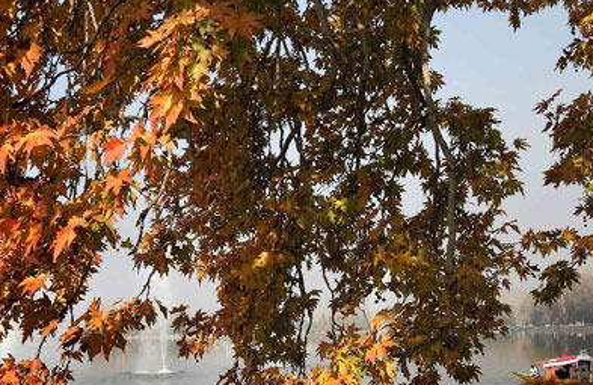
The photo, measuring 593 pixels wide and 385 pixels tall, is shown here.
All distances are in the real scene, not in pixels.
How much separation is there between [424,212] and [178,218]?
2.57 meters

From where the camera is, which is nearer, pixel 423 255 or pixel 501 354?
pixel 423 255

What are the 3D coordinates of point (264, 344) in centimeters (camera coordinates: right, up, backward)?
(-27, -130, -624)

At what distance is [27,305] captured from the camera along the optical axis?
398 cm

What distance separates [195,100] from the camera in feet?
10.7

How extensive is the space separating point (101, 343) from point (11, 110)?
141 cm

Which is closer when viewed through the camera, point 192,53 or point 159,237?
point 192,53

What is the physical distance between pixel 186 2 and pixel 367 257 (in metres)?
3.06

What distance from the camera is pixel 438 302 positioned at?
6.17 m

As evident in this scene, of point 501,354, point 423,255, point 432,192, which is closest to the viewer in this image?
point 423,255

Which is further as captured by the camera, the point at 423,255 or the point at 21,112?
the point at 423,255

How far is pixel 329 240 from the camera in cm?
665

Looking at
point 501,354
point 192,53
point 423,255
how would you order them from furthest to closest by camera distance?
point 501,354
point 423,255
point 192,53

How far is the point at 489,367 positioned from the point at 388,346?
166ft

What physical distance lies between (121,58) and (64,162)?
0.99m

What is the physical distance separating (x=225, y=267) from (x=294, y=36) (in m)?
2.48

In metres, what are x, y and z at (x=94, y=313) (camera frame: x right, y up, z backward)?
(-1.21, -0.72, -4.31)

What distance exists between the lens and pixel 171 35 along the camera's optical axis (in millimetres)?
3646

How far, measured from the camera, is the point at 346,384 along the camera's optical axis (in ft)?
15.9

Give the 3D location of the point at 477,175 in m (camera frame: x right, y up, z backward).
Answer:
(1.61, 0.14, -6.73)

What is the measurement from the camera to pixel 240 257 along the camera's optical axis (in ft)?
20.0

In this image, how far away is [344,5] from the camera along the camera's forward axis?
7.37m

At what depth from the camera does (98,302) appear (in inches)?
173
